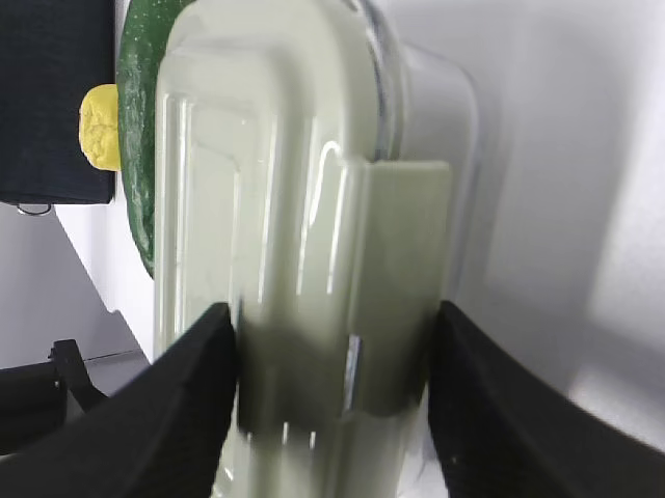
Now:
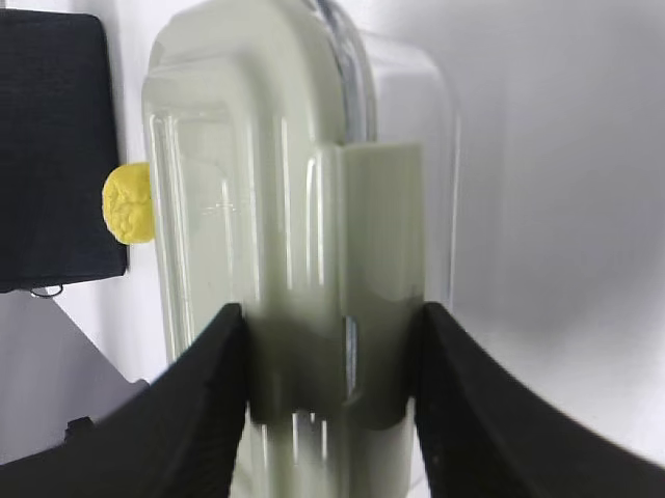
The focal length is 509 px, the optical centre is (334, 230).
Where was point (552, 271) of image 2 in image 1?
[476, 247]
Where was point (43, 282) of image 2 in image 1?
[26, 199]
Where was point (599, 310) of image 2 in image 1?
[517, 299]
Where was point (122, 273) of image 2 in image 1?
[107, 201]
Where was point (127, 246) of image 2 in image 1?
[114, 174]
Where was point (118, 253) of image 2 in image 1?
[104, 180]
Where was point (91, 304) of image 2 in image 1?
[85, 229]
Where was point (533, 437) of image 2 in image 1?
on the gripper
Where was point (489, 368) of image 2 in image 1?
on the gripper
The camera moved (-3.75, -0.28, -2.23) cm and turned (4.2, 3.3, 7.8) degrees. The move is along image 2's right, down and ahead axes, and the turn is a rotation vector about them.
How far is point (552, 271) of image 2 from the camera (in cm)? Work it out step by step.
Match in image 1: (476, 247)
Lens distortion: small
Without the rotation = (476, 247) rotated by (-4.2, -3.3, -7.8) degrees = (449, 267)
Parallax in x = 449 - 552 = -103 px
Pixels from centre = 449 - 334 = 115 px
Depth = (focal length * move right - pixels from centre * move ahead) / parallax = (509 * (-3.75) - 115 * (-2.23)) / (-103) = (-1908.75 - (-256.45)) / (-103) = -1652.3 / (-103) = 16.0 cm
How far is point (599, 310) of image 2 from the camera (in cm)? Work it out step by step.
Match in image 1: (517, 299)
Lens distortion: small
Without the rotation = (517, 299) rotated by (-4.2, -3.3, -7.8) degrees = (496, 312)
Parallax in x = 496 - 599 = -103 px
Pixels from centre = 496 - 334 = 162 px
Depth = (focal length * move right - pixels from centre * move ahead) / parallax = (509 * (-3.75) - 162 * (-2.23)) / (-103) = (-1908.75 - (-361.26)) / (-103) = -1547.49 / (-103) = 15.0 cm
